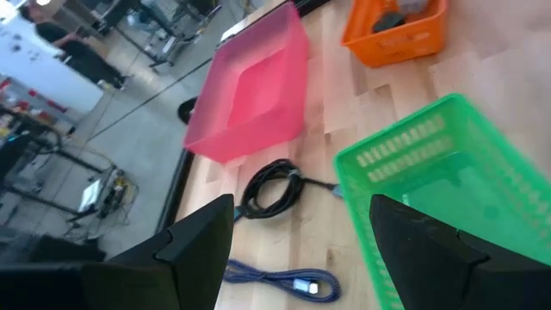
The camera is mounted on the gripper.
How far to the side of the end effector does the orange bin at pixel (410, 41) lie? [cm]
It comes to 13.5 centimeters to the right.
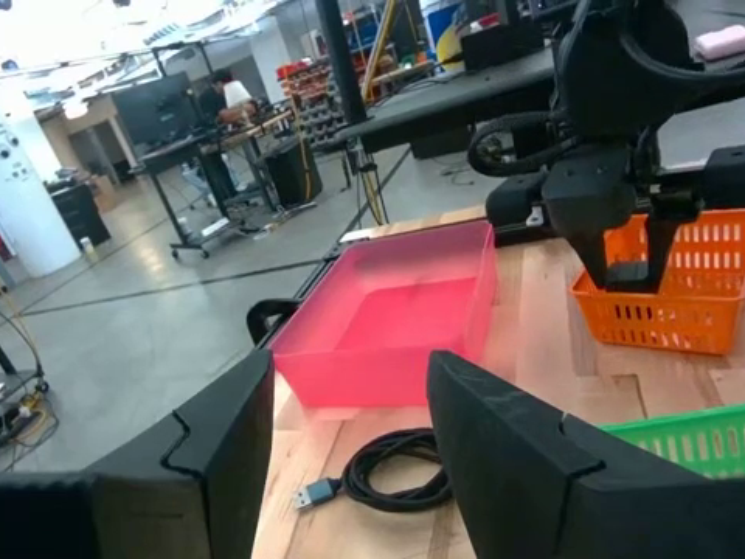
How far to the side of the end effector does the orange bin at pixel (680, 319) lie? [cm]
It comes to 26.0 centimeters to the right.
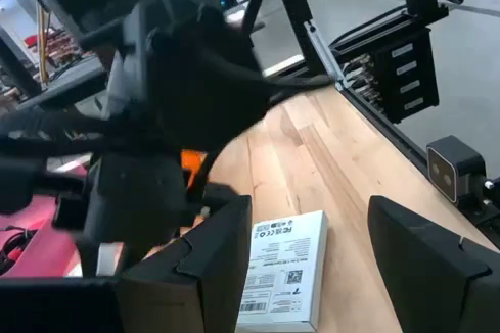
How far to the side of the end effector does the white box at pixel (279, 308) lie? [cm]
It comes to 1.2 centimeters to the left.
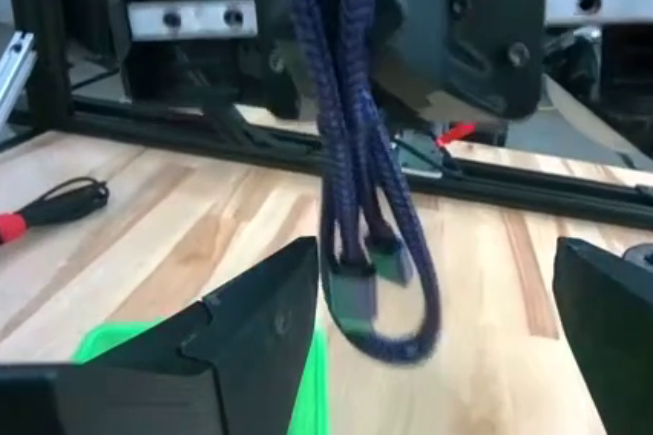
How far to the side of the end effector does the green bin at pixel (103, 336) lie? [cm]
It comes to 15.1 centimeters to the left.
